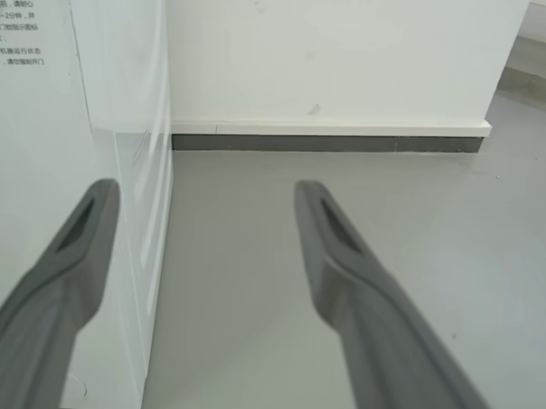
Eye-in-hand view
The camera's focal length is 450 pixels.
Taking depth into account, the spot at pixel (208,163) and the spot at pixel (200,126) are 8.5 cm apart.
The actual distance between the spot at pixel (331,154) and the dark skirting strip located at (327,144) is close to 3.3 cm.
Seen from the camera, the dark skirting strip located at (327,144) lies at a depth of 102.9 cm.
